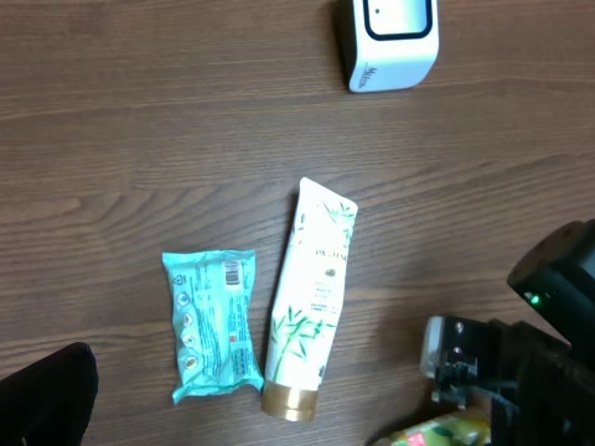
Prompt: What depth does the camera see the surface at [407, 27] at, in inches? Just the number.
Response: 15.5

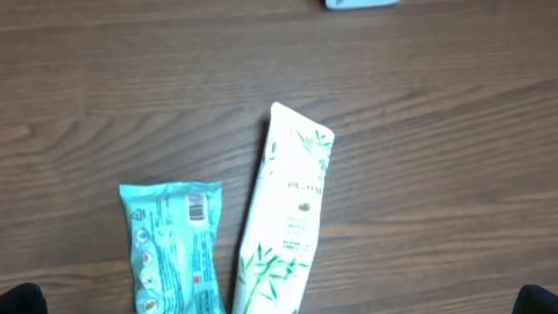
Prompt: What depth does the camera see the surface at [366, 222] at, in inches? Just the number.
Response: 16.3

